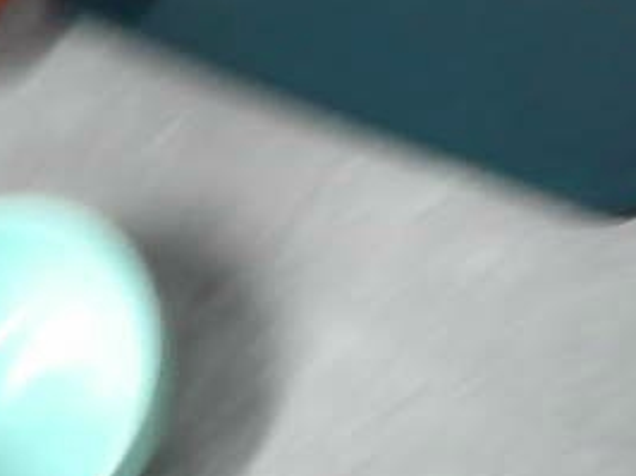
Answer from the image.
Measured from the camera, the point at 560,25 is 15.2 inches away.
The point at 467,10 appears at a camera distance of 15.7 inches.
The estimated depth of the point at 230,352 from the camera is 14.7 inches.
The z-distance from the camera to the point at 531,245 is 14.2 inches.
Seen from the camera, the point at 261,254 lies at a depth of 15.2 inches.
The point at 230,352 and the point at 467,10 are 5.9 inches apart.
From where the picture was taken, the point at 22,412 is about 15.1 inches away.
